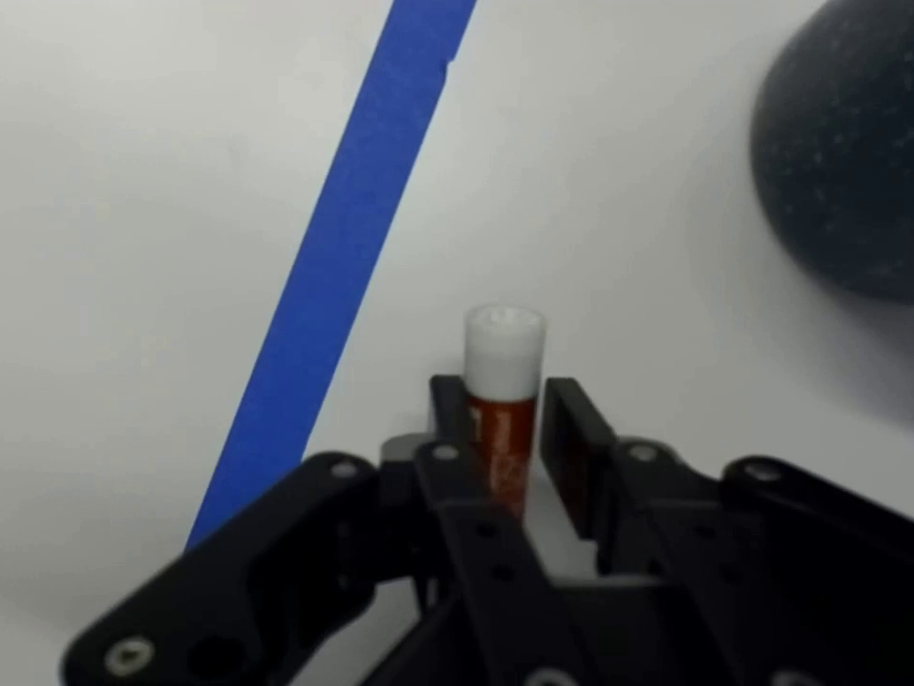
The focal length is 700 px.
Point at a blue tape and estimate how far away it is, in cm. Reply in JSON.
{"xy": [337, 222], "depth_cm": 21.1}
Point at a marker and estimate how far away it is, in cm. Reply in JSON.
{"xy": [506, 330], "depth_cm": 15.6}
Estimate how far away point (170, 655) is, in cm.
8.2
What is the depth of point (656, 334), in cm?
20.5
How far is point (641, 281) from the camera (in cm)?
20.6
